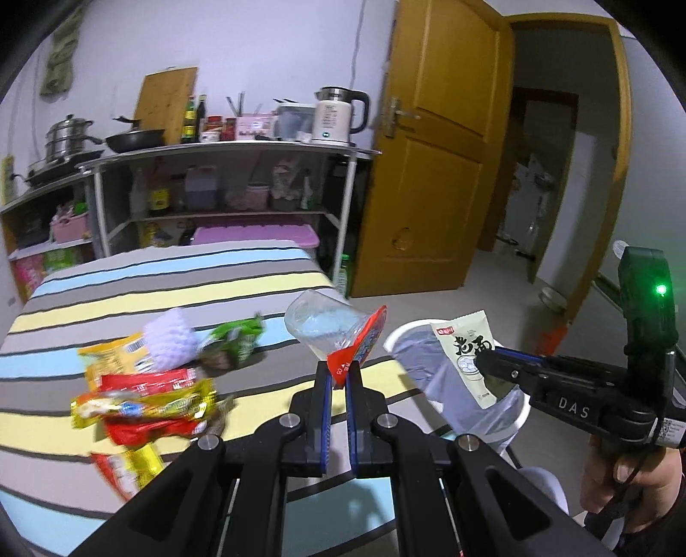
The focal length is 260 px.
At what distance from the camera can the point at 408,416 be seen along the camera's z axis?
22.0 centimetres

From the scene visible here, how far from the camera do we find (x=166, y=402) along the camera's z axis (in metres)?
0.159

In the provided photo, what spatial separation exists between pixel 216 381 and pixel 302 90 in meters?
1.378

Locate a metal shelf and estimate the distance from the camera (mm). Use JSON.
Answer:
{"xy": [239, 148], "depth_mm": 792}

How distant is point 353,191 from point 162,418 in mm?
1312

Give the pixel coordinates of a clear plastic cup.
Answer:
[325,325]

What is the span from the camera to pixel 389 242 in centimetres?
124.1

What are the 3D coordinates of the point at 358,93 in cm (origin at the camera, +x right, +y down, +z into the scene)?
(6.6, -76.1, 75.2)

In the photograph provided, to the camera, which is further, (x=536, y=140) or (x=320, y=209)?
(x=536, y=140)

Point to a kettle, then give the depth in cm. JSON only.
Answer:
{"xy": [338, 114], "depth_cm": 76.2}

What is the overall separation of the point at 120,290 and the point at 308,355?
31.3 cm

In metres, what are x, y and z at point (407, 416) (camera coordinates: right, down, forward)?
(0.061, 0.107, 0.220)

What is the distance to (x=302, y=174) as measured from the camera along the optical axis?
1136 mm

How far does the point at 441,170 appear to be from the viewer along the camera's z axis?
1.109 m

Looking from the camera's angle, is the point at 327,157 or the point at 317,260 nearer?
the point at 327,157

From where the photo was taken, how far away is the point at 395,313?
4.252 ft

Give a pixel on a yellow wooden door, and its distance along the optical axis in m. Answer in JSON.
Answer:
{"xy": [437, 150], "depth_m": 1.035}

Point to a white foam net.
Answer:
(169, 345)

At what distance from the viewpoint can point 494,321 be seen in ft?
4.559

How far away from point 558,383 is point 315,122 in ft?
3.307

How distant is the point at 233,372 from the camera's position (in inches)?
9.25

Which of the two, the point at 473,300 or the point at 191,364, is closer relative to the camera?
the point at 191,364

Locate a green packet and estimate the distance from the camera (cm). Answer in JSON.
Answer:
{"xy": [236, 338], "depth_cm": 20.9}
